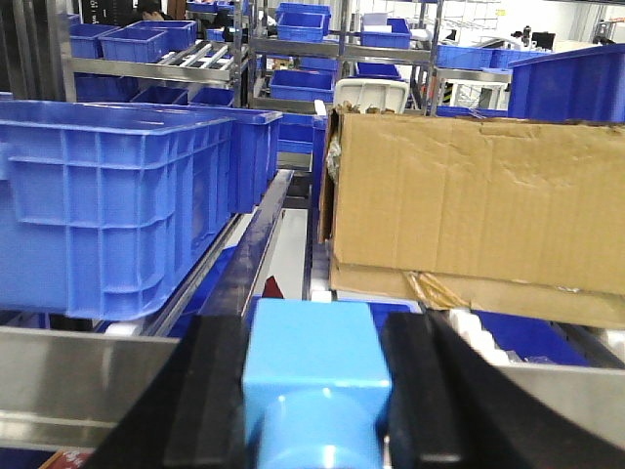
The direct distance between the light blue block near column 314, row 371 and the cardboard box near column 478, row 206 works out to 419 mm.
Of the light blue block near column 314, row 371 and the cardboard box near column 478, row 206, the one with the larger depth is the cardboard box.
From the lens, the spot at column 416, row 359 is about 95 mm away.
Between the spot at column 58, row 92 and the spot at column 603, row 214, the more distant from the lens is the spot at column 58, row 92.
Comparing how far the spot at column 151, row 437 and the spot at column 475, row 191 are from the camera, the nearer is the spot at column 151, row 437.
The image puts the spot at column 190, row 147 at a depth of 497 mm.
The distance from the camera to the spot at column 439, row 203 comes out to 481 mm.
